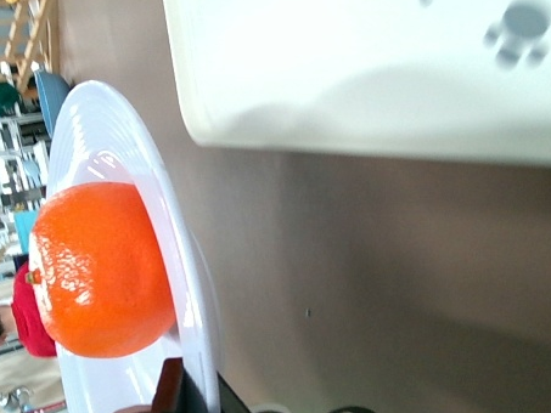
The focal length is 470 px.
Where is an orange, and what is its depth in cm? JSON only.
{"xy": [105, 300], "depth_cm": 17.1}
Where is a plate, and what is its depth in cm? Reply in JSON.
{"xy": [101, 143], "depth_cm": 21.3}
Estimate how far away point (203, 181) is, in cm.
41.4
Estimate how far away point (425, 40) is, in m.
0.174
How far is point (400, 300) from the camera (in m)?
0.222
